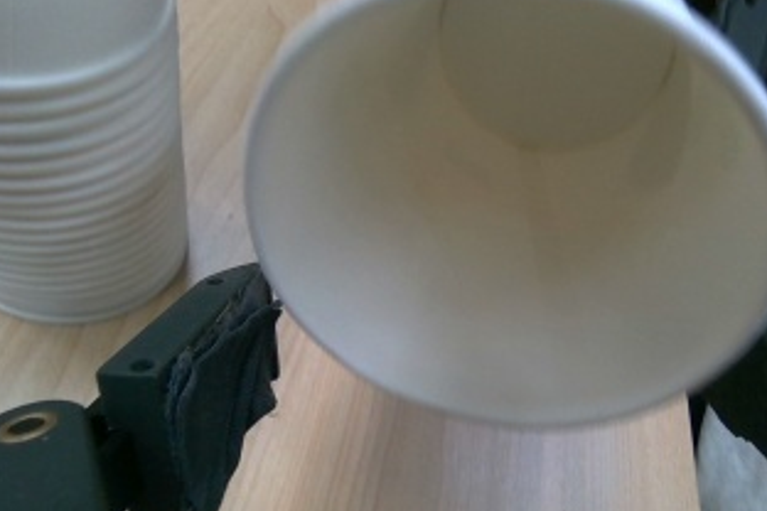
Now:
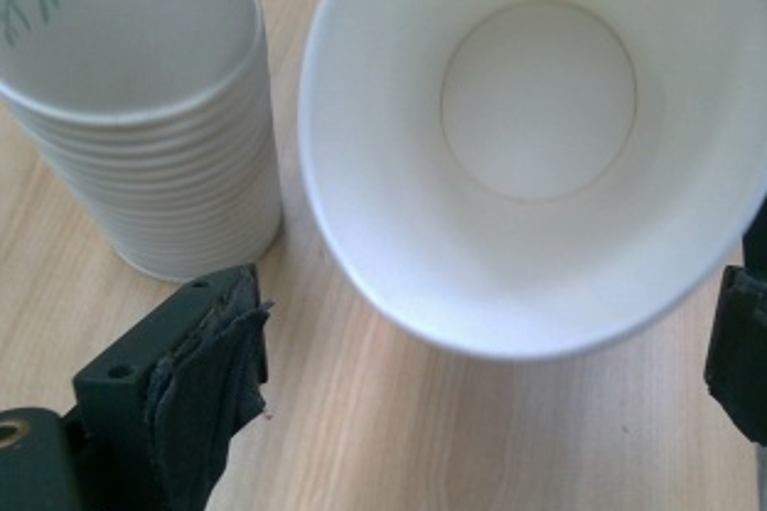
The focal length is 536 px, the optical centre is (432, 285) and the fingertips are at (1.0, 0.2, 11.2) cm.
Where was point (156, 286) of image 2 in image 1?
[10, 324]
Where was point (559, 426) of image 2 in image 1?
out of view
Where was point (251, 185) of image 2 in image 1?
[155, 197]
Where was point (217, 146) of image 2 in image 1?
[118, 133]
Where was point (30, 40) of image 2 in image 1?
out of view
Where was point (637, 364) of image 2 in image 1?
[579, 441]
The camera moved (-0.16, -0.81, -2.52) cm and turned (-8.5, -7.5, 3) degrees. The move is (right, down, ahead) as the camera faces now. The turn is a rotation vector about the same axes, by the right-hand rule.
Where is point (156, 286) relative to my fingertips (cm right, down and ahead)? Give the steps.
Same point in image 1: (10, 324)
Lens distortion: small
Corrected for the turn = (10, 324) rotated by (8.5, 7.5, -3) degrees = (115, 263)
Disparity in x = 115 - 156 = -41 px
Pixels from centre = 115 - 432 = -317 px
Depth = (focal length · move right - pixels from centre · move ahead) / disparity = (536 · (-0.16) - (-317) · (-2.52)) / (-41) = (-85.76 - 798.84) / (-41) = -884.6 / (-41) = 21.6 cm
Right of the camera = (x - centre x) · depth / focal length = (156 - 432) · 21.6 / 536 = -11.1 cm
Down from the camera = (y - centre y) · depth / focal length = (286 - 285) · 21.6 / 536 = 0.0 cm
From the fingertips = (right, down, depth) - fingertips = (-11.1, 0.0, 21.6) - (1.0, 0.2, 11.2) = (-12.1, -0.2, 10.4) cm
Between the fingers? no
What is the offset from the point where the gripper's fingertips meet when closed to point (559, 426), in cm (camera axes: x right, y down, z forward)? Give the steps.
Same point in image 1: out of view, so can't triangulate
Estimated depth ≈ 22.4 cm
Right of the camera = (x - centre x) · depth / focal length = (559 - 432) · 22.4 / 536 = 5.3 cm
Down from the camera = (y - centre y) · depth / focal length = (426 - 285) · 22.4 / 536 = 5.9 cm
From the fingertips = (right, down, depth) - fingertips = (5.3, 5.9, 22.4) - (1.0, 0.2, 11.2) = (4.3, 5.7, 11.2) cm
Between the fingers? no
